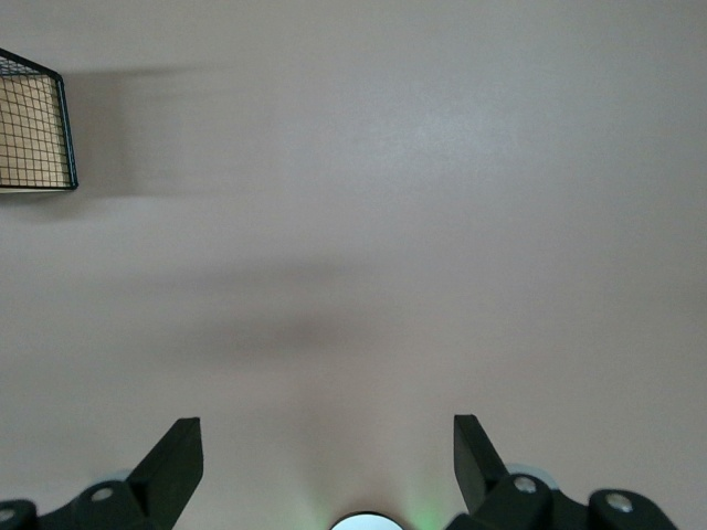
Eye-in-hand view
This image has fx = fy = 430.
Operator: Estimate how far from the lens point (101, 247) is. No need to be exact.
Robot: ~0.63 m
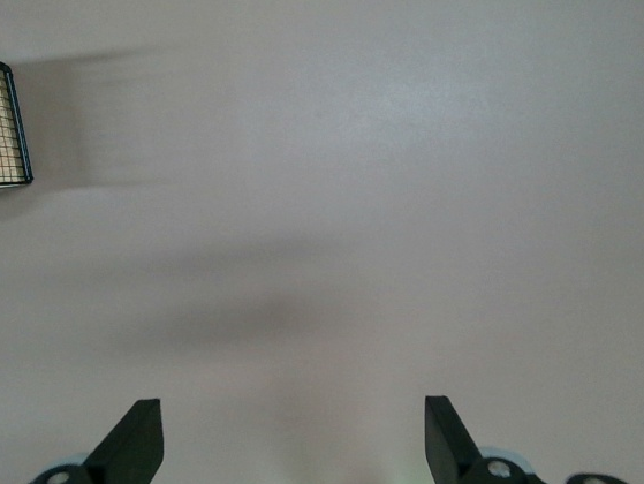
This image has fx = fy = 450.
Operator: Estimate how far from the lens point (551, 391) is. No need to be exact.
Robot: ~0.65 m
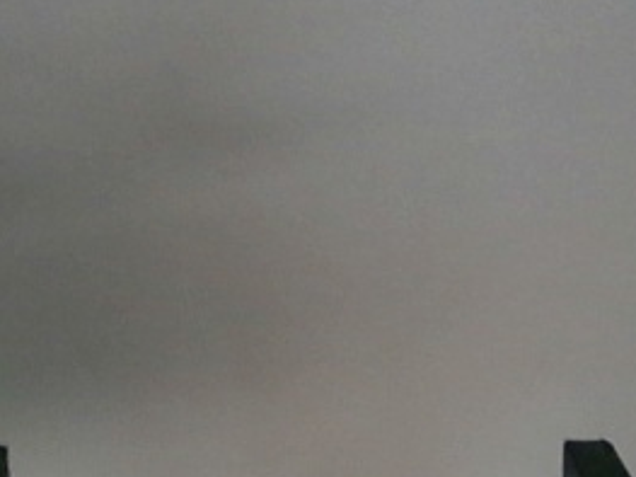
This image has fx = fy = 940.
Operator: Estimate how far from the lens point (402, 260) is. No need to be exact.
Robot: ~0.59 m
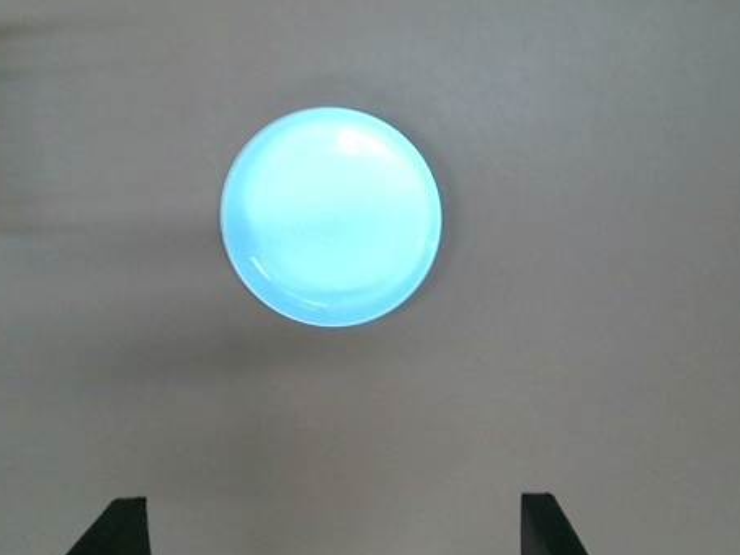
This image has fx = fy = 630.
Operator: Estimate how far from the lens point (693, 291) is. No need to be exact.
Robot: ~0.56 m
